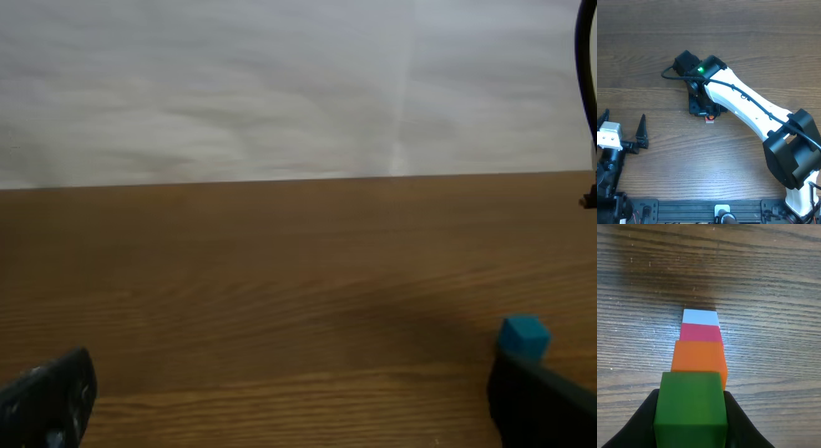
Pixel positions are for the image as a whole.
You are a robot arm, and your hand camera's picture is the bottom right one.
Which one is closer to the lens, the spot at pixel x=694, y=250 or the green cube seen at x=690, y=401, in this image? green cube seen at x=690, y=401
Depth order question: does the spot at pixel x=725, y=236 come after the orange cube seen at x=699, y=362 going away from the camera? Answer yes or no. Yes
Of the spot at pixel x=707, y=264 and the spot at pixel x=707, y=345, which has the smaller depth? spot at pixel x=707, y=345
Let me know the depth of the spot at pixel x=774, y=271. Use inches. 5.9
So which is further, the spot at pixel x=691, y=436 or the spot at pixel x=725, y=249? spot at pixel x=725, y=249
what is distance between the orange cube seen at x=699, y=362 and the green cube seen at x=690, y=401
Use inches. 0.9
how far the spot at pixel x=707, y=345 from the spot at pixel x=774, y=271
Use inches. 3.2
